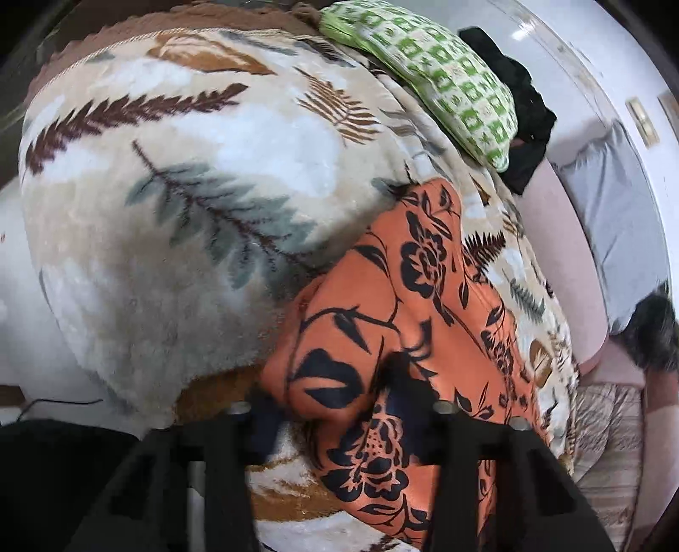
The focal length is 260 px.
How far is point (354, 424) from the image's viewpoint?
9.9 centimetres

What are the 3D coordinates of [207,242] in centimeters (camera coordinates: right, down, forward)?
(-8.0, -3.1, 14.4)

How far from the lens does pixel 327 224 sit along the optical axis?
196mm

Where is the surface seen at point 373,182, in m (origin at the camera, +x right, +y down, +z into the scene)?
(0.036, -0.115, 0.255)

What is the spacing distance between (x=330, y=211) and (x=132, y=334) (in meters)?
0.166

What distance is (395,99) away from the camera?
0.373m

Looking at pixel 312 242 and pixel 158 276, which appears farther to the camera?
pixel 312 242

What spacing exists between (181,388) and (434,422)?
12.4 cm

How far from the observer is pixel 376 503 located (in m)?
0.108

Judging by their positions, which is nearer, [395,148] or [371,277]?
[371,277]

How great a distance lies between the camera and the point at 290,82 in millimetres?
251

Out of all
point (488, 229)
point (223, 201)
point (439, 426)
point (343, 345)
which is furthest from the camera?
point (488, 229)

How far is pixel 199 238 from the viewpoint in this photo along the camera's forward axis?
0.464ft

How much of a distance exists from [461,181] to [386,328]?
0.381 meters

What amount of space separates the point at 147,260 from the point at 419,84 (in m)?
0.527

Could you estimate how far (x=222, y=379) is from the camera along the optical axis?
12.8cm

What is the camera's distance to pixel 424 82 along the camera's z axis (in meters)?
0.357
